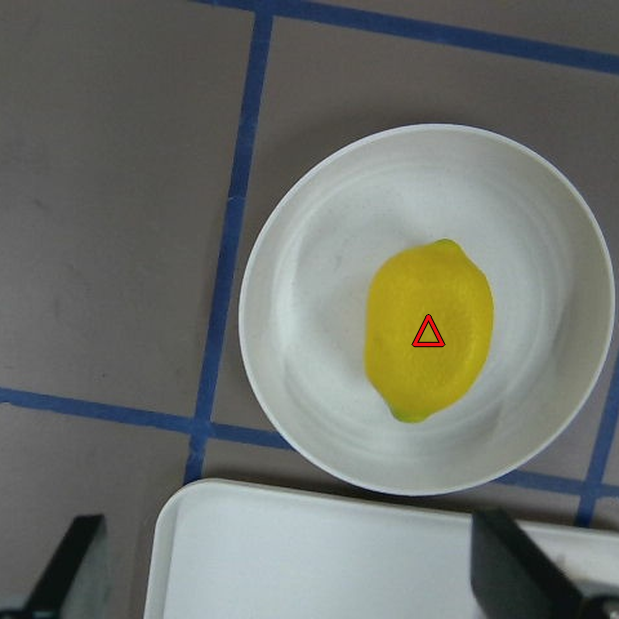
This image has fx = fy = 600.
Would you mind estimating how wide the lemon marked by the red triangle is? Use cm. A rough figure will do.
My estimate is 6 cm.
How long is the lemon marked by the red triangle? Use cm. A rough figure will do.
I'd put the lemon marked by the red triangle at 9 cm.
